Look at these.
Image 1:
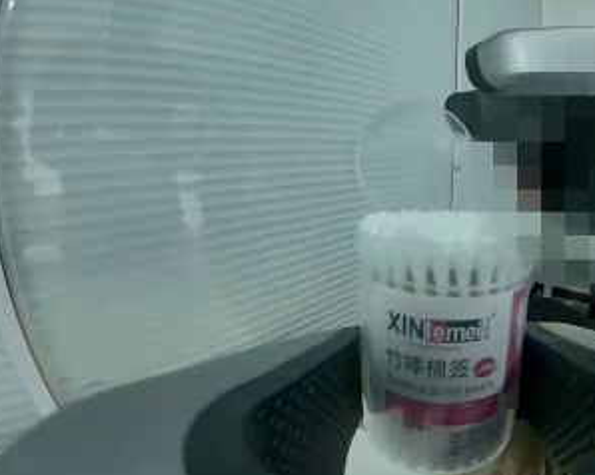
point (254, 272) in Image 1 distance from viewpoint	60.2 cm
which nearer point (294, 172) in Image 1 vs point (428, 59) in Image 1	point (294, 172) in Image 1
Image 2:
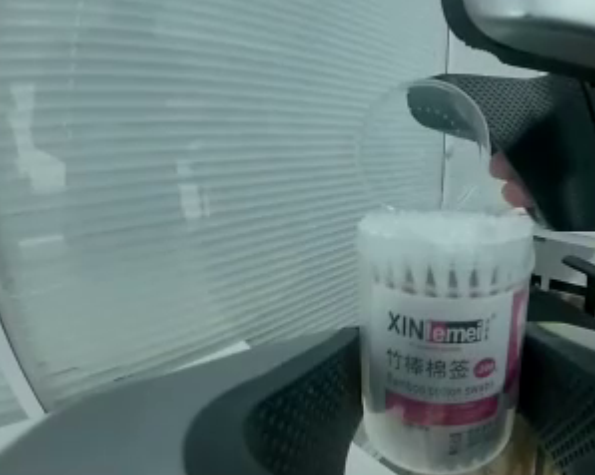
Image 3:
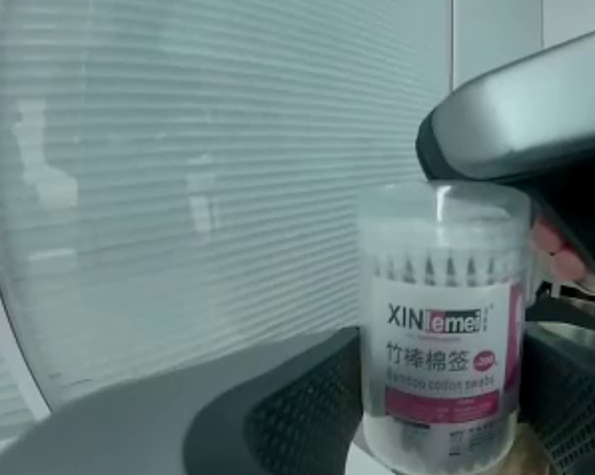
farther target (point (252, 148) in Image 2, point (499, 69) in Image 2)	point (499, 69) in Image 2
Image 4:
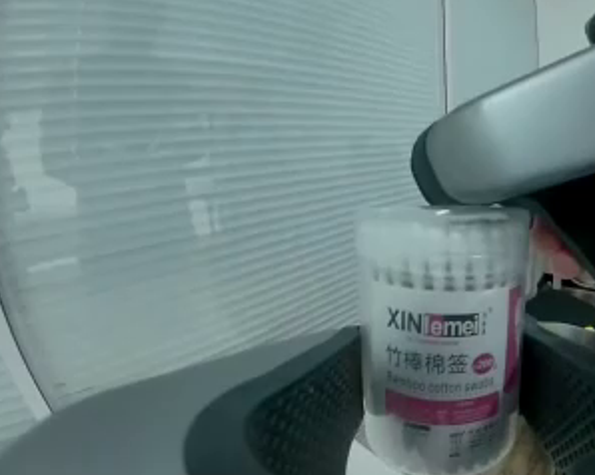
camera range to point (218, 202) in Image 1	53.6 cm
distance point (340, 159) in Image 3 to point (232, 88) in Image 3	26.2 cm
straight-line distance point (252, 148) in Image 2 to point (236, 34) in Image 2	20.0 cm
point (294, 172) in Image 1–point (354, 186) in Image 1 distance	15.5 cm
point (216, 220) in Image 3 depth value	55.6 cm
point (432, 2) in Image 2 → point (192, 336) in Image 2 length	99.9 cm
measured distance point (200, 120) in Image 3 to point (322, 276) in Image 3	39.5 cm
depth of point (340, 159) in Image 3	64.5 cm
